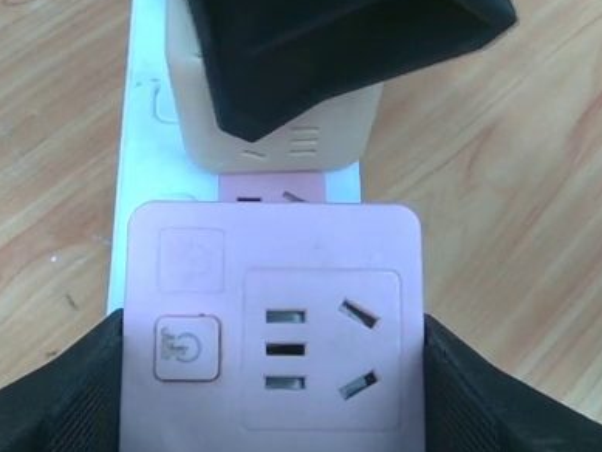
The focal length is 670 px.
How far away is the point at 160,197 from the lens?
209mm

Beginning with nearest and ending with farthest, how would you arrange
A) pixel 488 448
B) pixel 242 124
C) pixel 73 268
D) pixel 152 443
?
1. pixel 488 448
2. pixel 152 443
3. pixel 242 124
4. pixel 73 268

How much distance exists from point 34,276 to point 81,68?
0.279ft

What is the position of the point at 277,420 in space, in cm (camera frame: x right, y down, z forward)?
(-0.4, 3.6, 12.3)

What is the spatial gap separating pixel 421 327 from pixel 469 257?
0.120 m

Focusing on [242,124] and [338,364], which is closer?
[338,364]

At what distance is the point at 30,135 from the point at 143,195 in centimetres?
6.9

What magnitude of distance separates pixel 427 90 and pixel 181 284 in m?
0.169

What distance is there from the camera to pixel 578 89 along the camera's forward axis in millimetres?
273

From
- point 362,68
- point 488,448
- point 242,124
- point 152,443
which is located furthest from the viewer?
point 242,124

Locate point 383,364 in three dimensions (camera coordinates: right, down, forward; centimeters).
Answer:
(1.5, 2.6, 12.7)

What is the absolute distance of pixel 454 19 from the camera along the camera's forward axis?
0.423ft

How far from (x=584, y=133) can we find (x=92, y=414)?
0.740ft

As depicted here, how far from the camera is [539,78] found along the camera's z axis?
0.273m

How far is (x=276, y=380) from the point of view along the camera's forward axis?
12.6 cm

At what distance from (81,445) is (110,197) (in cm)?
15.3

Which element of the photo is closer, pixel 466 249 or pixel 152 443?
pixel 152 443

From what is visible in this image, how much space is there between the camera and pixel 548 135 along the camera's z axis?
0.865 feet

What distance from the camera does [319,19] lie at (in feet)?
0.429

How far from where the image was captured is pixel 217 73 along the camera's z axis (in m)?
0.152

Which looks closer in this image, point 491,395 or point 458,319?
point 491,395

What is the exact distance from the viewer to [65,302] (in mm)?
226

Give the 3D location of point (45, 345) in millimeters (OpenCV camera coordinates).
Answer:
(-86, 40, 220)
